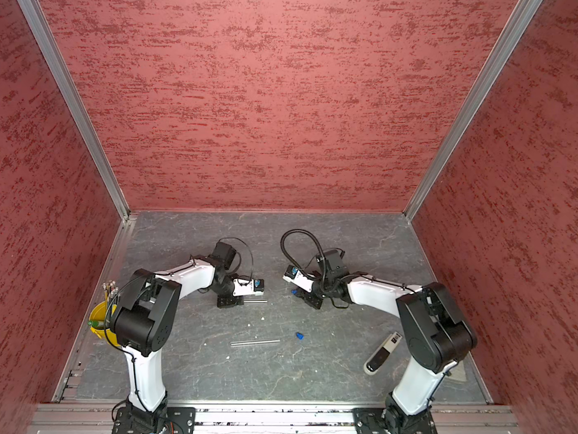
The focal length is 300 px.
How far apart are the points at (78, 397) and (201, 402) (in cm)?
32.8
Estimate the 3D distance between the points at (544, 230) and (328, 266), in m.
0.497
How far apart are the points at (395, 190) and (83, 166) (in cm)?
113.8
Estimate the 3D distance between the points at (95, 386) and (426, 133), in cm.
127.4
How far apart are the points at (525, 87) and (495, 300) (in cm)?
56.0
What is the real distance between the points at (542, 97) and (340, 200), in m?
0.631
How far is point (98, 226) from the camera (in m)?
1.079
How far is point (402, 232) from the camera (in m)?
1.197
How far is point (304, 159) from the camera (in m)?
1.055
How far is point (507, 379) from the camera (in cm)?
79.1
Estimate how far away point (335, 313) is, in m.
0.955
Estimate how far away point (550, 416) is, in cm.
68.0
